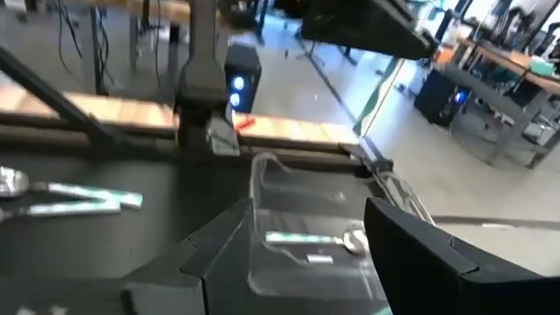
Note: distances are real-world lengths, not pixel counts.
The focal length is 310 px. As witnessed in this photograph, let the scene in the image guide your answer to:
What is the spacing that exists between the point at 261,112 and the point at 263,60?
119.9cm

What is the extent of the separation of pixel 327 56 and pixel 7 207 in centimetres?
423.8

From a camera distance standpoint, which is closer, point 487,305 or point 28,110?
point 487,305

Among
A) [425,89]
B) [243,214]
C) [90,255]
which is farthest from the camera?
[425,89]

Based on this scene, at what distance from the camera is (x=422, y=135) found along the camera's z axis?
300.5cm

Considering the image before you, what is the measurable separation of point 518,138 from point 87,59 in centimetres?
336.6

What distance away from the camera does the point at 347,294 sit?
421 millimetres

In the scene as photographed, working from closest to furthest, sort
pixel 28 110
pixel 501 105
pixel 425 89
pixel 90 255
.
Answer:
1. pixel 90 255
2. pixel 28 110
3. pixel 501 105
4. pixel 425 89

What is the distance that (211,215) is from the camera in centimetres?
47.8

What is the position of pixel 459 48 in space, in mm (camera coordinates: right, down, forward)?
(2012, -1221, 3436)

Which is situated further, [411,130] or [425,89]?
[425,89]

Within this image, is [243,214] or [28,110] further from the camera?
[28,110]

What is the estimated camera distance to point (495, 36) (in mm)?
3319

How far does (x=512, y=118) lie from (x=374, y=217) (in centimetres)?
336.4

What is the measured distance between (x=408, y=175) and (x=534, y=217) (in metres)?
1.01

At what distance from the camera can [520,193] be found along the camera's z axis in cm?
254.8

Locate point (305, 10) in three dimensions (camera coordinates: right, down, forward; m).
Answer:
(0.016, -0.094, 0.199)

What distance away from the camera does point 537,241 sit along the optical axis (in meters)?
2.07

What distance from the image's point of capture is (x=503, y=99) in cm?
280.4

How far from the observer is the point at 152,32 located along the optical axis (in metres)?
2.68

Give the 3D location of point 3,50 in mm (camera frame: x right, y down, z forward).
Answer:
(-361, -140, 415)

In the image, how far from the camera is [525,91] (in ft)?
8.89

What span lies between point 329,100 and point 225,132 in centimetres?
259.7
